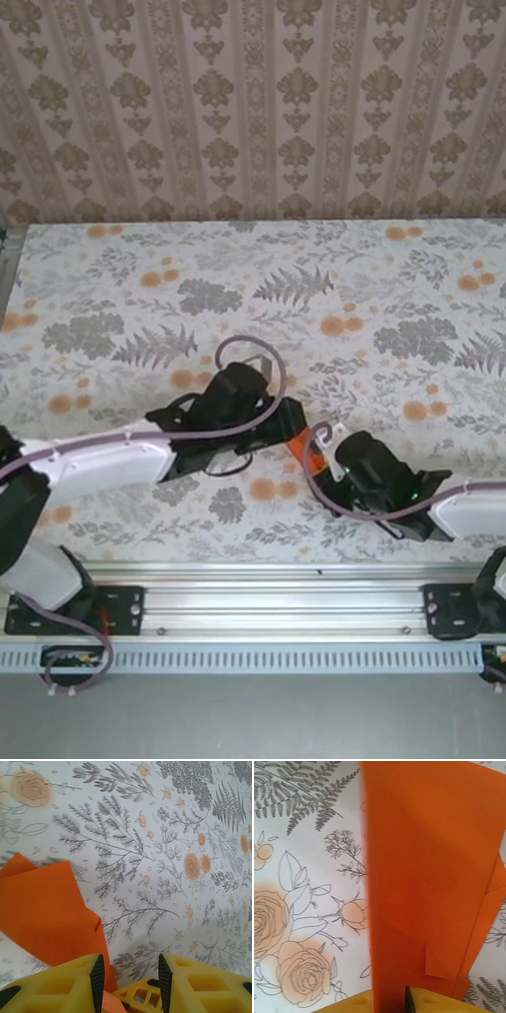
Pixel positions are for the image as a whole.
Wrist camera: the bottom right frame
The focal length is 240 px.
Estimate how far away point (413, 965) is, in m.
0.103
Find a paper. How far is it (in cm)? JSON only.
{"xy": [439, 871], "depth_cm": 11.5}
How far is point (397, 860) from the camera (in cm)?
11.9
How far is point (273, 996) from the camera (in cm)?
11.4
